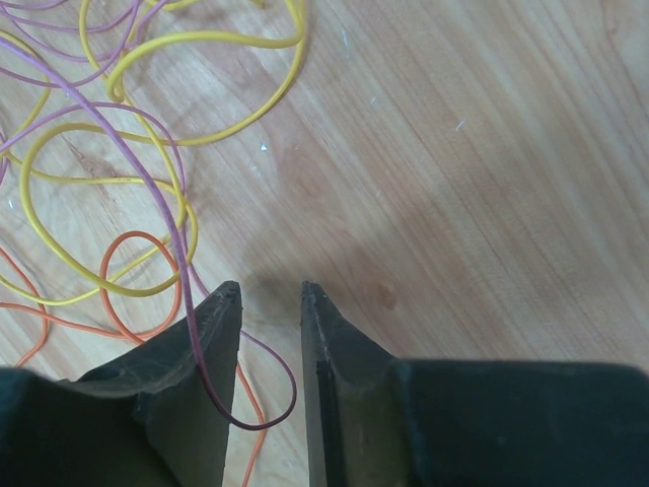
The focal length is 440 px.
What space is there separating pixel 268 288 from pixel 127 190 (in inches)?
2.44

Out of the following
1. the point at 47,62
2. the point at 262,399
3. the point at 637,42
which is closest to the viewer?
the point at 637,42

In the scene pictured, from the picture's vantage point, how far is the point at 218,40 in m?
0.13

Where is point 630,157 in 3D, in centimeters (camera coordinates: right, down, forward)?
(8.4, -2.4, 12.7)

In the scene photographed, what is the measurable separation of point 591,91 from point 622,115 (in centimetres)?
1.0

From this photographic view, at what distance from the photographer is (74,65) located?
5.49 inches

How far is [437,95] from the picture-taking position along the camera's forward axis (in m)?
0.13

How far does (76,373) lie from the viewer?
180 mm

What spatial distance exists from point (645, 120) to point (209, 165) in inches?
4.96

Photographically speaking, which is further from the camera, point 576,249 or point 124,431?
point 576,249

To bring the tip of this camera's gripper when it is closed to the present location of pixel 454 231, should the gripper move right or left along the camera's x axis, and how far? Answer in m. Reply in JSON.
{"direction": "right", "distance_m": 0.060}

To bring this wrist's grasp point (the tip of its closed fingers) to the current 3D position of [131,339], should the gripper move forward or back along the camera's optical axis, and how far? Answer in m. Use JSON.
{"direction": "forward", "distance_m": 0.021}

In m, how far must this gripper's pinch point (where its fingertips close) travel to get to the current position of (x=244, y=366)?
0.04

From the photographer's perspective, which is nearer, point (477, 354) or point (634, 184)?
point (634, 184)

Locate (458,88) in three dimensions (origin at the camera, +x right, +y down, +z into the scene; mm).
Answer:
(38, -44, 127)

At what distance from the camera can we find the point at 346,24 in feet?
0.41

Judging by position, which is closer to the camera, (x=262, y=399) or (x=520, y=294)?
(x=520, y=294)

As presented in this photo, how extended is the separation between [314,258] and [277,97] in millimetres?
53

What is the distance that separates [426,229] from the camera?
0.460ft

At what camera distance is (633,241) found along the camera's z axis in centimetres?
13.3

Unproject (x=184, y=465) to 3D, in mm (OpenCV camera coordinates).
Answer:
(-24, 38, 72)

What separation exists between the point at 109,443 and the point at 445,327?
0.12m

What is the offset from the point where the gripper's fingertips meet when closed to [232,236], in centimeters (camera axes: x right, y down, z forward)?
(-1.2, -1.9, 0.2)

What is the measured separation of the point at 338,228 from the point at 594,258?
0.251 ft

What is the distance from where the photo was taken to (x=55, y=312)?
6.77 inches

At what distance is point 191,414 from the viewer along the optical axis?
0.249 feet

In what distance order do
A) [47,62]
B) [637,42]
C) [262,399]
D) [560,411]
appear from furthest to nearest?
[262,399]
[47,62]
[637,42]
[560,411]
